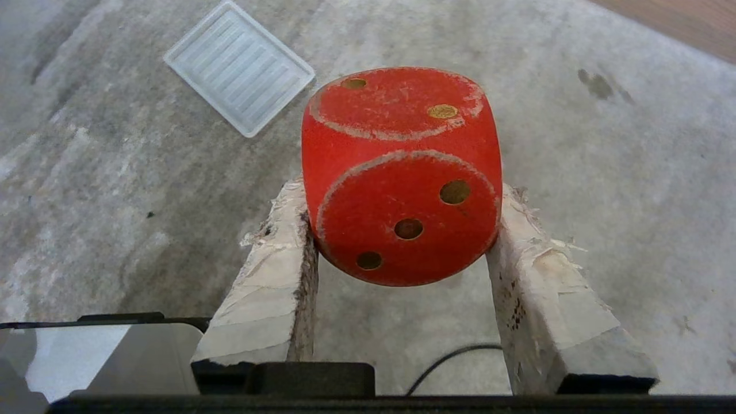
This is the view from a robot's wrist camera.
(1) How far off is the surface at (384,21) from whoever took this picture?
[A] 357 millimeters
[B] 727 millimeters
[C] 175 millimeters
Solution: [B] 727 millimeters
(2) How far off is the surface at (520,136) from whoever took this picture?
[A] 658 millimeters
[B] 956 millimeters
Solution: [A] 658 millimeters
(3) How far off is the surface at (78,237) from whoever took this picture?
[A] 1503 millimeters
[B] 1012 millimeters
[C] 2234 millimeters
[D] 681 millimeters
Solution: [D] 681 millimeters
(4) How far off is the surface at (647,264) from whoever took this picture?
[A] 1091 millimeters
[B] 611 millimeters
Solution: [B] 611 millimeters
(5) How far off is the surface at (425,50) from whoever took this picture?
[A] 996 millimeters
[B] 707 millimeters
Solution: [B] 707 millimeters
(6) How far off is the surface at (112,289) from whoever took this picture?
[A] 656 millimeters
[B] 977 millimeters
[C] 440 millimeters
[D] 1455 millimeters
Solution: [A] 656 millimeters
